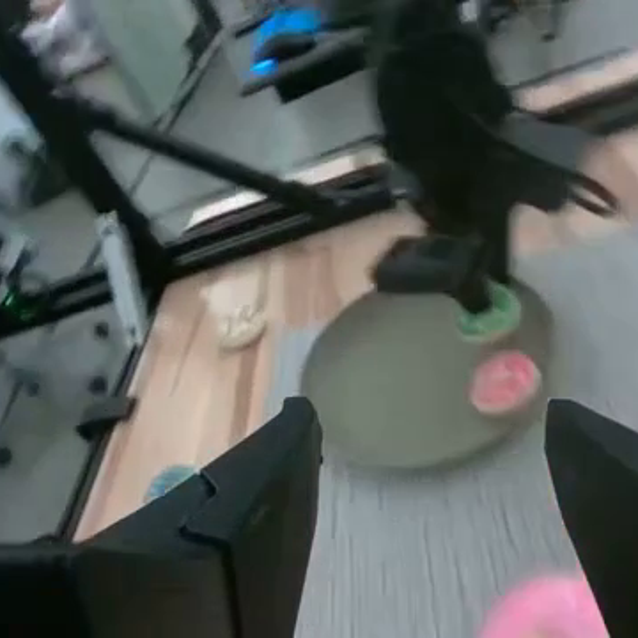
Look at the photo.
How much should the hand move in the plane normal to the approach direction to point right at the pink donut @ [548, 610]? You'd move 6.2 centimeters to the right and 14.6 centimeters down.
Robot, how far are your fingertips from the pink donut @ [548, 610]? It's 18.2 centimeters.
